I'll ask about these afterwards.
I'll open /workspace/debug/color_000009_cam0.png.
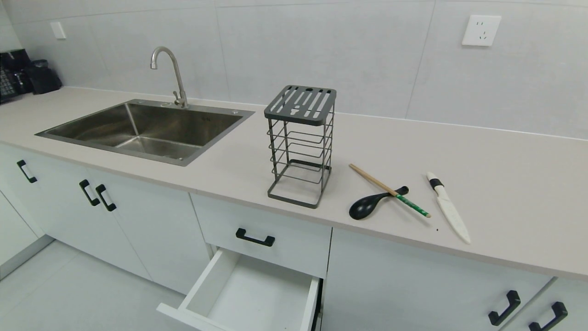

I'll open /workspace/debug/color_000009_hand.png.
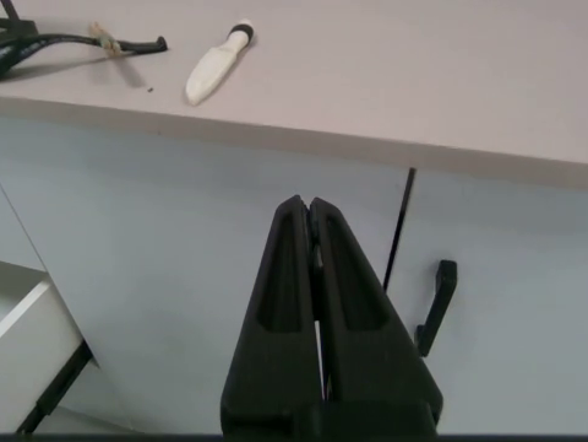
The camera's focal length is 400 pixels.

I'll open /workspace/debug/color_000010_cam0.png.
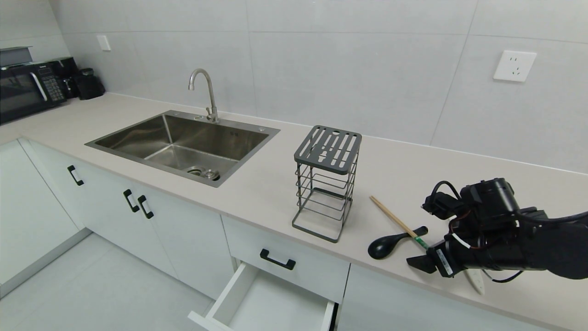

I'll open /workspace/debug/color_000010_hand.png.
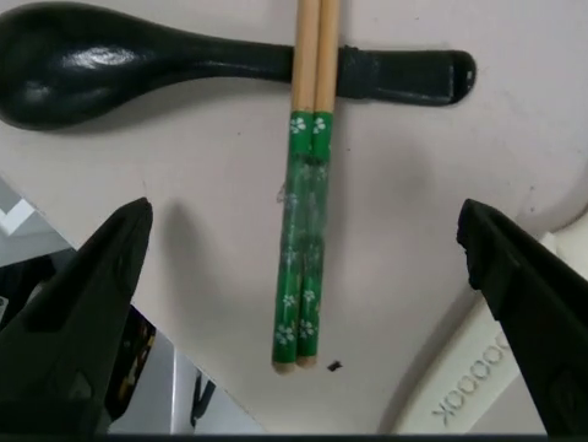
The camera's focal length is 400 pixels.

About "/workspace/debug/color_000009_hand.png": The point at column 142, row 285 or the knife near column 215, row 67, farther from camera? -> The point at column 142, row 285
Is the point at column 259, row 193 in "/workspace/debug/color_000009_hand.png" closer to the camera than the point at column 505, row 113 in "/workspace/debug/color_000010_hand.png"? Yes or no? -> No
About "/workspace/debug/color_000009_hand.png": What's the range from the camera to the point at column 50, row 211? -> 38 cm
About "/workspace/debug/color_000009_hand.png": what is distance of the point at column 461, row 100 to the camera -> 28 cm
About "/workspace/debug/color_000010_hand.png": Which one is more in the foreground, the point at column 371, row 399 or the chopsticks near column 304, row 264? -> The chopsticks near column 304, row 264
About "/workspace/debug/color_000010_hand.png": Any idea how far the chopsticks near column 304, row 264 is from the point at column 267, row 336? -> 4 cm
